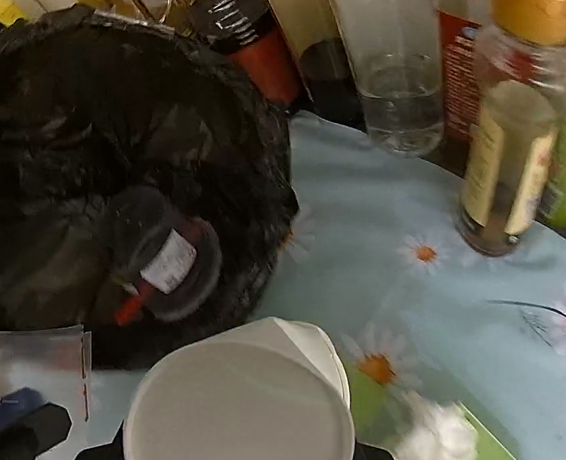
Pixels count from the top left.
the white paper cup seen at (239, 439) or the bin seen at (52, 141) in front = white paper cup
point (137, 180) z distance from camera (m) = 0.355
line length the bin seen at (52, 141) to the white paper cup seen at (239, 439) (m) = 0.308
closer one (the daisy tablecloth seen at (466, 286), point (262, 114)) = point (262, 114)
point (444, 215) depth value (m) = 0.286
